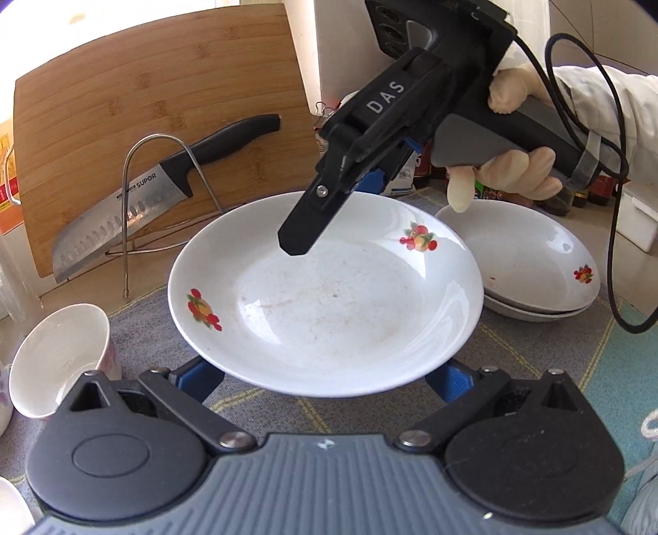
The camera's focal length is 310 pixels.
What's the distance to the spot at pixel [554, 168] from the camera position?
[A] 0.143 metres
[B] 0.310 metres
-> A
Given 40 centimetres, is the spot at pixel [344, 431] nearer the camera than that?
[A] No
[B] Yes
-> B
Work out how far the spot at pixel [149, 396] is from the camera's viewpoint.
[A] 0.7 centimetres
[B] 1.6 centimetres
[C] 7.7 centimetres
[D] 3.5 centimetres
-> C
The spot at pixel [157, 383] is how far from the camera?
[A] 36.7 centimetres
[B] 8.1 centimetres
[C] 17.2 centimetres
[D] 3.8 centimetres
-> B
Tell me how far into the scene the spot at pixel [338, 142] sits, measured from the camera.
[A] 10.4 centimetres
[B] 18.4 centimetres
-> A
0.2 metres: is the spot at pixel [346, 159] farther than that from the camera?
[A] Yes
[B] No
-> B
